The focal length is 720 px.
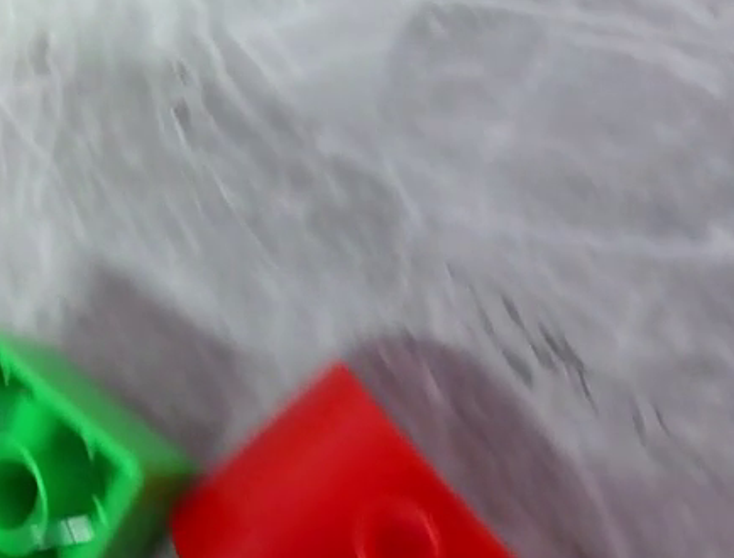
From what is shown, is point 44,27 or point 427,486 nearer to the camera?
point 427,486

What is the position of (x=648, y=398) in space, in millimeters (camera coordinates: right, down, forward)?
(39, 16, 94)

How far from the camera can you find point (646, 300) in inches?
3.81

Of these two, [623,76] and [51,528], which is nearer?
[51,528]

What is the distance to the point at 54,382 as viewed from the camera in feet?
0.27

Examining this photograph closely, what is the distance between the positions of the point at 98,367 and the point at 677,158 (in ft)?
0.31

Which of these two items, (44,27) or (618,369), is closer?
(618,369)

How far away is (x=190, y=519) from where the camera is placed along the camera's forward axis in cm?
8.5

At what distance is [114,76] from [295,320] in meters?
0.06

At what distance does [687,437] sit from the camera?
92 millimetres

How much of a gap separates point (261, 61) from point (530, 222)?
0.05 m

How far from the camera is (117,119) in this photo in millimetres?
114

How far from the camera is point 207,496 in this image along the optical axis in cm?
8.8

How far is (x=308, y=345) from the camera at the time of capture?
10.1cm

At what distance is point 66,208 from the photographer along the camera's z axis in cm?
11.1

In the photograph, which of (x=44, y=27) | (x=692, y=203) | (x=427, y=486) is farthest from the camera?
(x=44, y=27)

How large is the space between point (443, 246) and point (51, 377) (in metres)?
0.06

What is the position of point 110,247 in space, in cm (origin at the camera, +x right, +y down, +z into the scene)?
(-4.1, -0.6, 10.8)

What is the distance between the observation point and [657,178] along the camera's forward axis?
0.10 m

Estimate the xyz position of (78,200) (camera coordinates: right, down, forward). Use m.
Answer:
(-0.048, -0.014, 0.111)

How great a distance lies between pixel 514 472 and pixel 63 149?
0.297 feet

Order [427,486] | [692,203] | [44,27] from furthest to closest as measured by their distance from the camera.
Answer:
[44,27] > [692,203] > [427,486]
